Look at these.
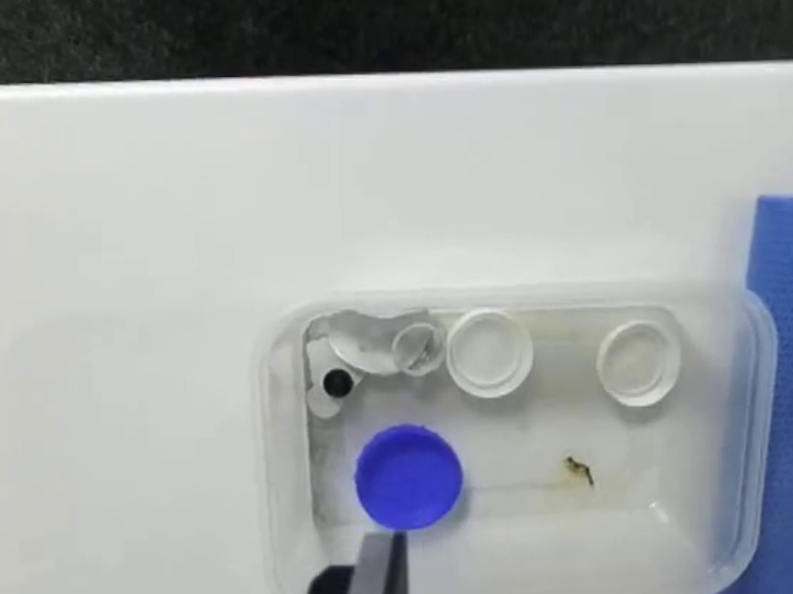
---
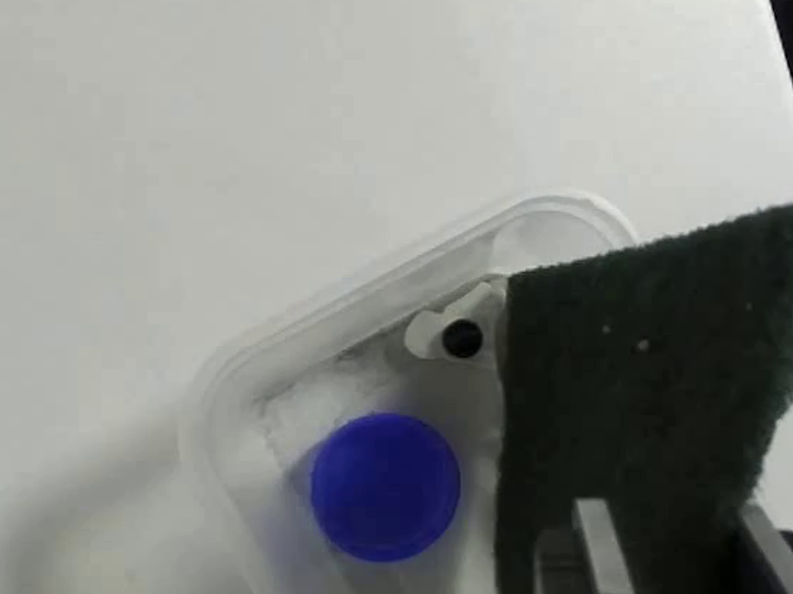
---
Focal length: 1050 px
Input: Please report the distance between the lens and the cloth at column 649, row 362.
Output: Approx. 0.170 meters
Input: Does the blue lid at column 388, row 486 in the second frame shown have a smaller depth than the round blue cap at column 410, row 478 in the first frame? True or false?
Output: True
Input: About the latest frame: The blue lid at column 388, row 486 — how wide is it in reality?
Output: Approx. 0.039 meters
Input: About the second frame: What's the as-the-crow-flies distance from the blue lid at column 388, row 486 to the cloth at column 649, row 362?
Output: Approx. 0.115 meters
